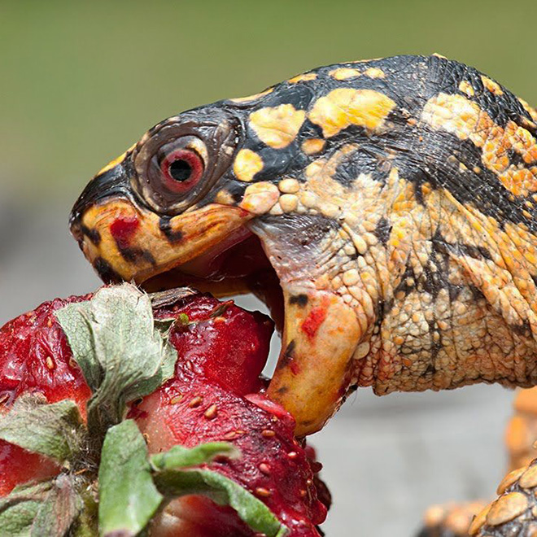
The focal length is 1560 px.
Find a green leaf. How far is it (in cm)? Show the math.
Position in the image: (116, 350)
Edges: (110, 288), (123, 416)
Size in the image = √((123 − 110)² + (416 − 288)²) = 129 px
Real size ≈ 1.5 cm
Depth = focal length × real size ÷ size in the image = 1560 × 1.5 ÷ 129 = 18.1 cm
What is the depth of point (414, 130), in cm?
20.3
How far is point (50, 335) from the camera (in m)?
0.187
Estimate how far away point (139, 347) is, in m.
0.180
